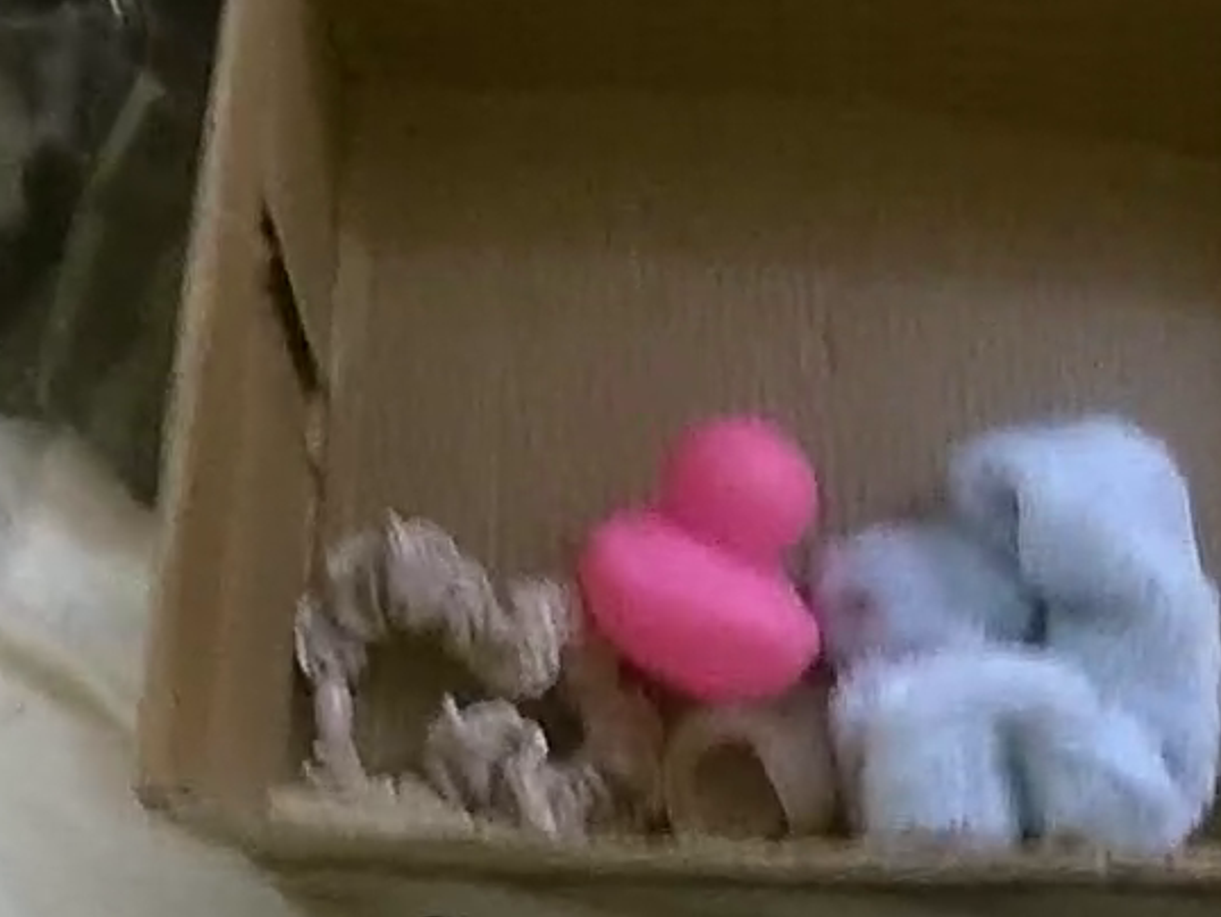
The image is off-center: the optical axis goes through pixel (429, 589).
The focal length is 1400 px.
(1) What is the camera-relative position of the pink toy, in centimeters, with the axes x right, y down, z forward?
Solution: (4.5, -0.6, 23.6)
